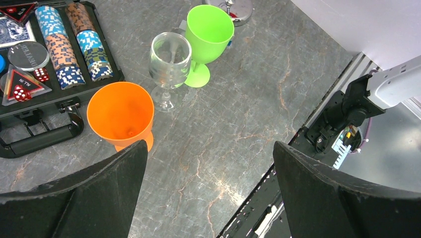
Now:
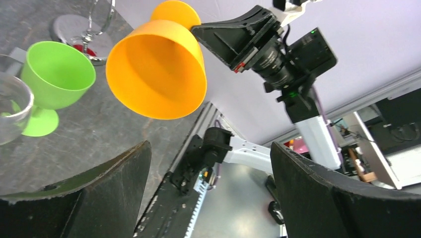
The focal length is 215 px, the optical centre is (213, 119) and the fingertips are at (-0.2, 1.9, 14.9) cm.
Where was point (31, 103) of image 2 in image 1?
[190, 54]
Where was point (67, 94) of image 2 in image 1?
[214, 48]
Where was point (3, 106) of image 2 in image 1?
[176, 60]
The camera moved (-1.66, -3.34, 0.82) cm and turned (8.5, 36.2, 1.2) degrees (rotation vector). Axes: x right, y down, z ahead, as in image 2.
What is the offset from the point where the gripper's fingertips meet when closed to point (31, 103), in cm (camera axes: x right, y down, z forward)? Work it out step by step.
Match in image 1: (190, 54)
Lens distortion: small
Without the rotation = (190, 54) rotated by (-8.5, -36.2, -1.2) degrees = (20, 75)
Parallax in y = 75 - 103 = -28 px
Pixels from centre = 75 - 119 = -44 px
Depth = (focal length * move down - pixels from centre * move ahead) / parallax = (215 * (-3.34) - (-44) * 0.82) / (-28) = (-718.1 - (-36.08)) / (-28) = -682.02 / (-28) = 24.4 cm
Right of the camera ≈ -21.0 cm
Down from the camera ≈ -1.8 cm
Offset = (right, down, depth) - fingertips = (-21.0, -1.8, 24.4) - (-0.2, 1.9, 14.9) = (-20.8, -3.7, 9.5) cm
Would the fingertips close on that exact spot? no
